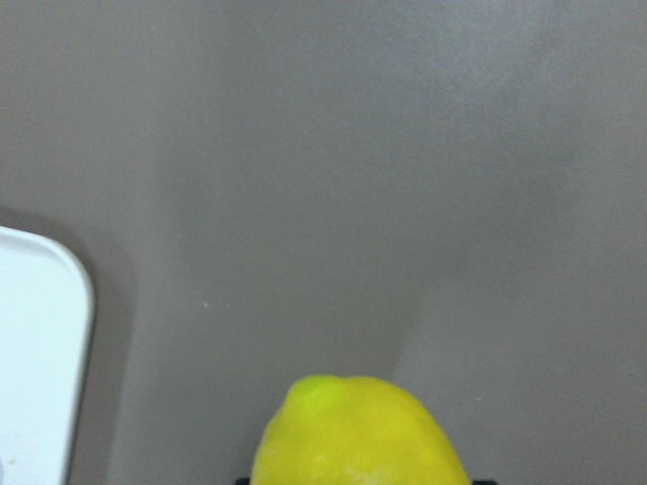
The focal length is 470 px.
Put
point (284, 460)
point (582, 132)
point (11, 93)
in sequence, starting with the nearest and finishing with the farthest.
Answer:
point (284, 460) < point (582, 132) < point (11, 93)

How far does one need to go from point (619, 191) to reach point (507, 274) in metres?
0.064

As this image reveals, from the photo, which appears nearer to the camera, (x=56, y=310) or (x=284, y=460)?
(x=284, y=460)

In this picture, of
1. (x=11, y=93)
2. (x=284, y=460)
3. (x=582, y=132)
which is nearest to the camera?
(x=284, y=460)

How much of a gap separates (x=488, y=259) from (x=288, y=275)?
9.8 centimetres

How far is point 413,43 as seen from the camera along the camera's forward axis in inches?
8.77

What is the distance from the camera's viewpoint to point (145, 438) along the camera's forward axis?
0.800ft

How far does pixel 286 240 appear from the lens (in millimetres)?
233

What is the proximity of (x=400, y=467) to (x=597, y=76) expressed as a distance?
0.647 ft

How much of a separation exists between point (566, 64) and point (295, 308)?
17.4cm

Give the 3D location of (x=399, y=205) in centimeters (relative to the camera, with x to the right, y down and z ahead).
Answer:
(3.7, -1.7, 22.8)

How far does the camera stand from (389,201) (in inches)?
8.98

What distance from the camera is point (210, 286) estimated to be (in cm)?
23.7

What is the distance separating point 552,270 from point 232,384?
0.168 metres

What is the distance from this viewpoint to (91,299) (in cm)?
23.4

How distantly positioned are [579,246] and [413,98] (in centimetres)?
10.6

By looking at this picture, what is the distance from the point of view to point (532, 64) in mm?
219

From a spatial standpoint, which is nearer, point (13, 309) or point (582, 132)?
point (582, 132)

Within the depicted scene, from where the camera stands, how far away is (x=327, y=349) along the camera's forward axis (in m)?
0.234

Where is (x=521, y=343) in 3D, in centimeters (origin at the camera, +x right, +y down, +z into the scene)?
(9.5, 5.0, 22.7)

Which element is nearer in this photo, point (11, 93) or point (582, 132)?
point (582, 132)

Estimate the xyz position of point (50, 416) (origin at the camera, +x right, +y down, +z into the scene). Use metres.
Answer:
(-0.143, 0.092, 0.243)

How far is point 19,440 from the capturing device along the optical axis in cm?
24.6
